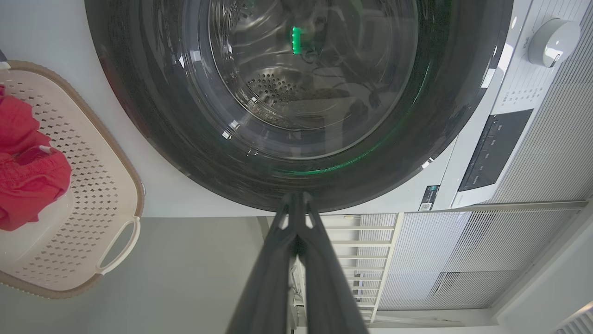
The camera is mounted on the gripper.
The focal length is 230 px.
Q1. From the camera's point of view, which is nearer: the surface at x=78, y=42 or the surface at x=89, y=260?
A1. The surface at x=78, y=42

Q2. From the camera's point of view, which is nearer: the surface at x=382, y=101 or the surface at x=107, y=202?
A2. The surface at x=382, y=101

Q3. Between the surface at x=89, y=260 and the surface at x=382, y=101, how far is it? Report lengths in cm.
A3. 51.2 centimetres

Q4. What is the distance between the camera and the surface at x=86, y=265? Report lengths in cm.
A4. 34.2 centimetres

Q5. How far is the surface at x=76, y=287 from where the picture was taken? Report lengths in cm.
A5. 31.2 centimetres

